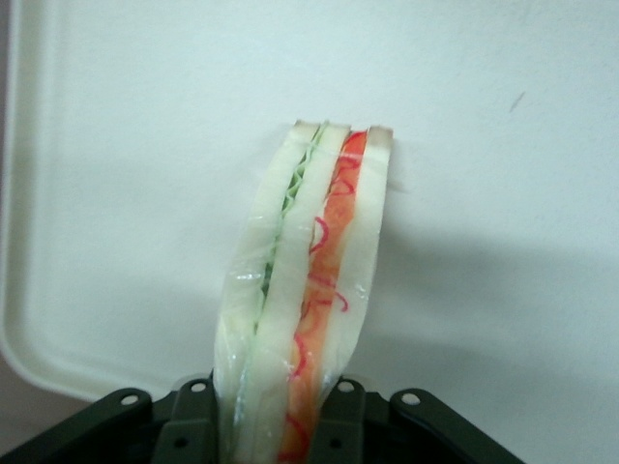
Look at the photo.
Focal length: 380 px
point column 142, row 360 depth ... 21.7 centimeters
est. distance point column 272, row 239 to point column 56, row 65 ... 15.8 centimeters
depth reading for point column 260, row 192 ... 13.5 centimeters
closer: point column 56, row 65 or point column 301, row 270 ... point column 301, row 270
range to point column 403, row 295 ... 19.1 centimeters
